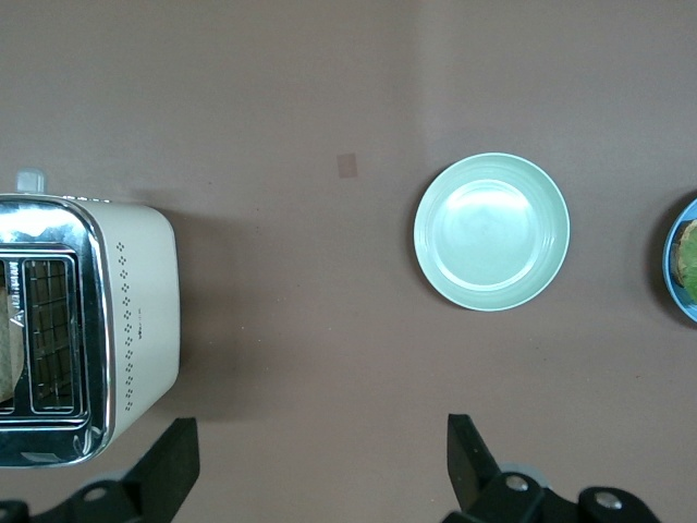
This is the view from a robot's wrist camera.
[INFO] in-plane offset from the tool axis to the toaster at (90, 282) (millimetres; count right and down as positive): (-218, -30)
[INFO] measured fingertip distance to the mint-green plate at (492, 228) (millimetres): 441
[INFO] camera-to-toaster distance (millimetres): 365
